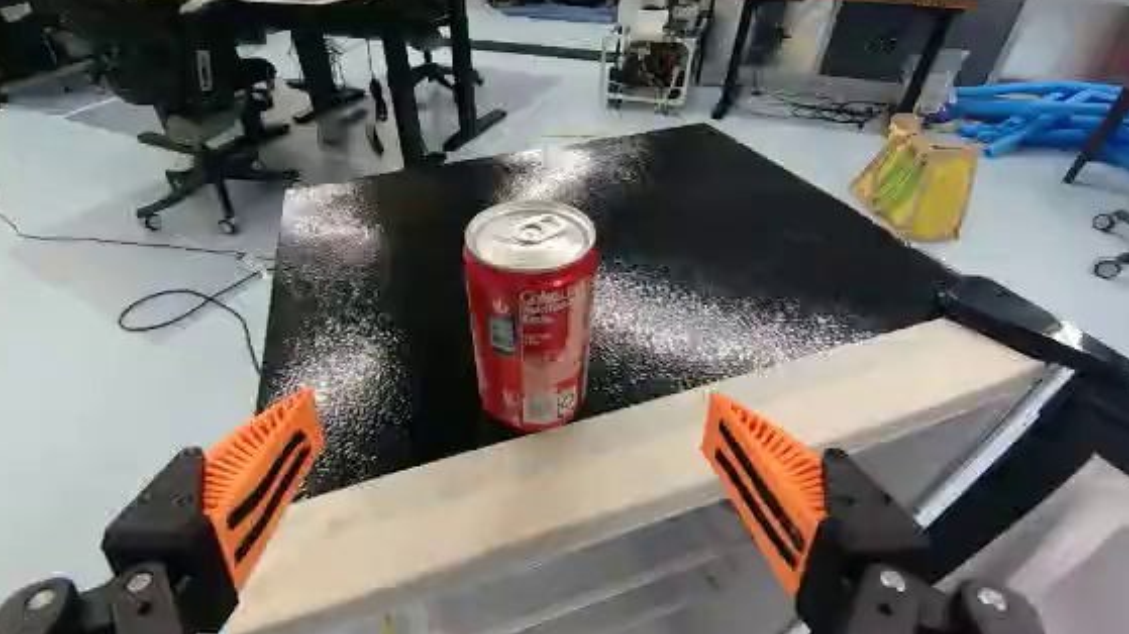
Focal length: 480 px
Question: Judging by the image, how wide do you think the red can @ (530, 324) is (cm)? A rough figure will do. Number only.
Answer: 5

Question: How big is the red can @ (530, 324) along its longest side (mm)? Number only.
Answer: 113

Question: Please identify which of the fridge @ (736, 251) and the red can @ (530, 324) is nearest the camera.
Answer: red can

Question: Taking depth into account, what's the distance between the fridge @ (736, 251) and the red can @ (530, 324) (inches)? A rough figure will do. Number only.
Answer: 9

